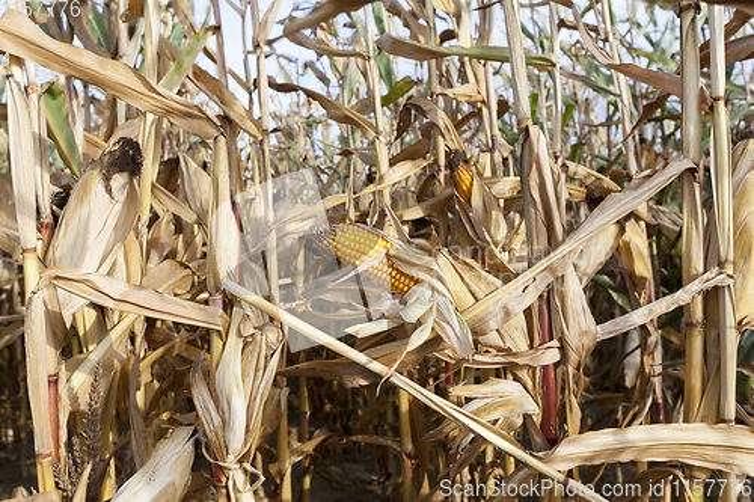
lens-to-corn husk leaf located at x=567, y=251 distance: 933 millimeters
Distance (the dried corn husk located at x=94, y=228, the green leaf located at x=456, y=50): 565 millimeters
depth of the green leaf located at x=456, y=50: 1005 millimeters
